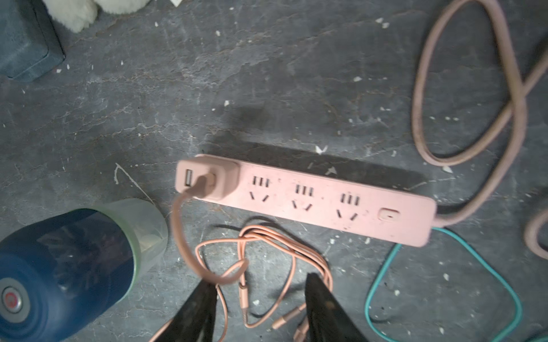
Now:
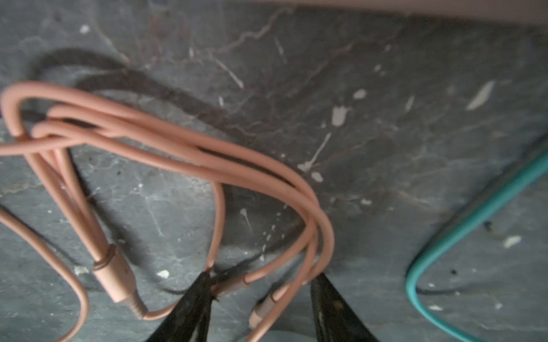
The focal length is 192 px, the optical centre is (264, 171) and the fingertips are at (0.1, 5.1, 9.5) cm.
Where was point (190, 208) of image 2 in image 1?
[280, 267]
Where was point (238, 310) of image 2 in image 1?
[287, 333]
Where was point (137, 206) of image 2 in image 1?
[260, 264]
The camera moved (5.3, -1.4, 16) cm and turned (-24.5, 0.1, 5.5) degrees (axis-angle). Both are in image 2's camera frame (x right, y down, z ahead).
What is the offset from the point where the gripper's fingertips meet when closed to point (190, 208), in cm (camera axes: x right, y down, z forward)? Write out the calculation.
Match in image 1: (280, 267)
Lens distortion: small
With the camera's turn undone = (280, 267) rotated by (24.5, -0.1, -5.5) degrees = (282, 176)
Disparity in x = 282 - 190 = 92 px
Pixels from centre = 282 - 264 = 18 px
Depth = (focal length * move right - pixels from centre * move ahead) / disparity = (192 * 5.3 - 18 * 16) / 92 = (1017.6 - 288) / 92 = 729.6 / 92 = 7.9 cm
Right of the camera = (x - centre x) * depth / focal length = (190 - 264) * 7.9 / 192 = -3.0 cm
Down from the camera = (y - centre y) * depth / focal length = (208 - 171) * 7.9 / 192 = 1.5 cm
From the fingertips = (right, down, depth) - fingertips = (-3.0, 1.5, 7.9) - (0.1, 5.1, 9.5) = (-3.1, -3.6, -1.6) cm
Between the fingers? no
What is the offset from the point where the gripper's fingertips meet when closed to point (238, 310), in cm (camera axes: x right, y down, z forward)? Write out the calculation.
Match in image 1: (287, 333)
Lens distortion: small, but non-square pixels can throw off triangulation
Estimated depth: about 11.6 cm
Right of the camera: about -1.5 cm
Down from the camera: about 7.9 cm
From the fingertips = (right, down, depth) - fingertips = (-1.5, 7.9, 11.6) - (0.1, 5.1, 9.5) = (-1.6, 2.8, 2.1) cm
Between the fingers? no
